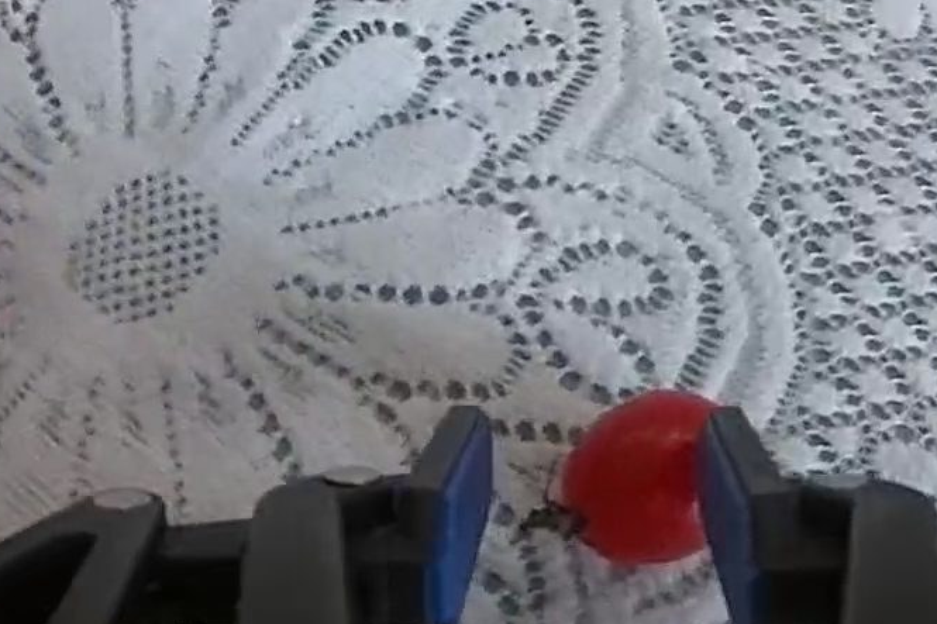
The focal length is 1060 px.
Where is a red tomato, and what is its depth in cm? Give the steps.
Pixel: (631, 489)
Edge pixels: (626, 564), (642, 393)
Size in pixels = √((642 − 626)² + (564 − 393)²) = 172 px
Physical size ≈ 3.0 cm
Depth = focal length × physical size ÷ size in pixels = 1060 × 3.0 ÷ 172 = 18.5 cm
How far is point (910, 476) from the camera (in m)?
0.200
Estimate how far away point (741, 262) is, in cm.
22.1
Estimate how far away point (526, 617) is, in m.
0.175
